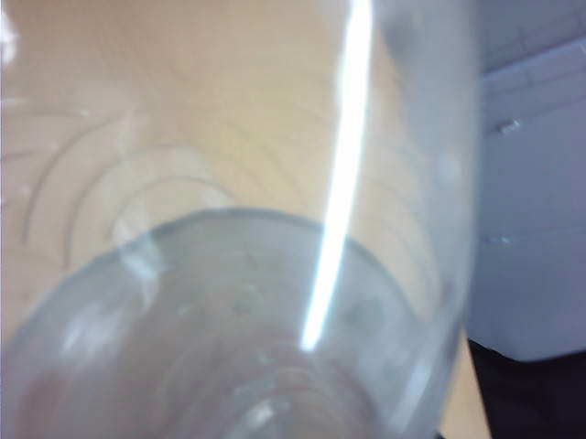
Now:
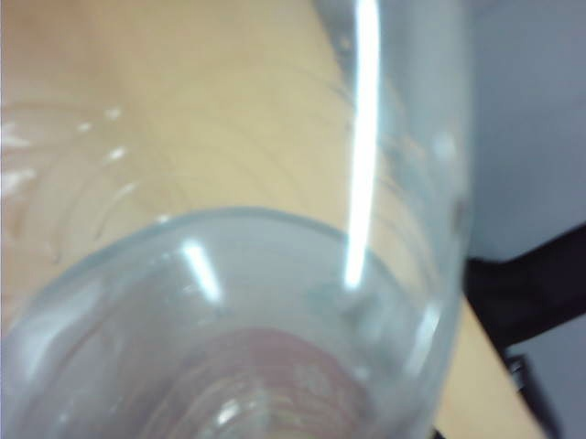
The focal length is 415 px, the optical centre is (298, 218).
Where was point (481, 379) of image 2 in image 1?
out of view
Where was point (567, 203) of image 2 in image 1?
out of view
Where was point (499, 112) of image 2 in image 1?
[551, 211]
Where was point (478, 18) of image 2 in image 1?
[549, 117]
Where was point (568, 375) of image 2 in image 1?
out of view
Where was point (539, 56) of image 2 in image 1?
out of view
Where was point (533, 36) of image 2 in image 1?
out of view
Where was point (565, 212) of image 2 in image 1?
out of view
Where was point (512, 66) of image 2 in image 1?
[574, 170]
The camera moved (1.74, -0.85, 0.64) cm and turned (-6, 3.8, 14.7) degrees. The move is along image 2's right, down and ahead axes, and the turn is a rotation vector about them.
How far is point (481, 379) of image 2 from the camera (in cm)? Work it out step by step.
Match in image 1: out of view, so can't triangulate
Depth by eye ≈ 53.4 cm
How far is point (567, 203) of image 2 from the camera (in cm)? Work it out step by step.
Match in image 1: out of view, so can't triangulate
Depth by eye ≈ 154.9 cm
